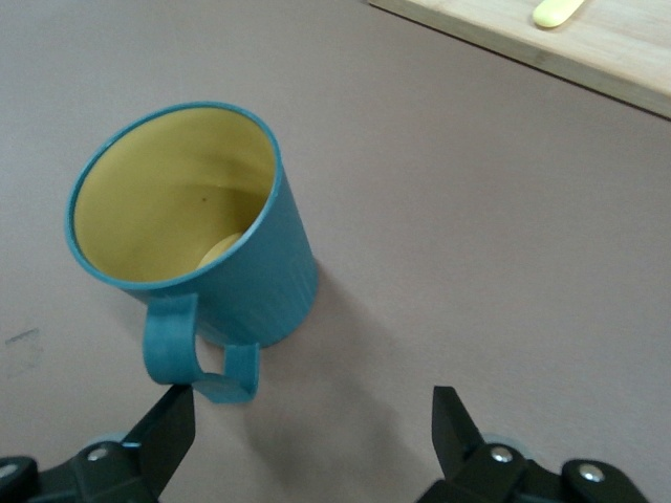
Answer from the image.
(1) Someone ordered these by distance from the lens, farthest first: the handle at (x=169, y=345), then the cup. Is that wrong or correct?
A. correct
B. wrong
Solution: B
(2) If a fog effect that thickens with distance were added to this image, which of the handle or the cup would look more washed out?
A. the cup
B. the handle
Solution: A
